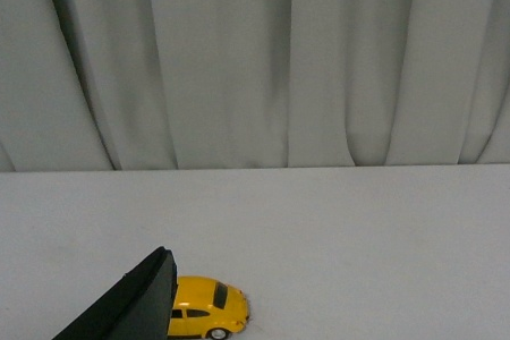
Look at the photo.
Query: gripper cam: up or down to line up with the car?
Result: Down
Query: how far is the car off the gripper centerline, left or right? Give it in inches.
Result: Left 3 inches
Query: How far is the car beyond where the jaws currently end, along the gripper axis? Give it in inches.
Result: Around 7 inches
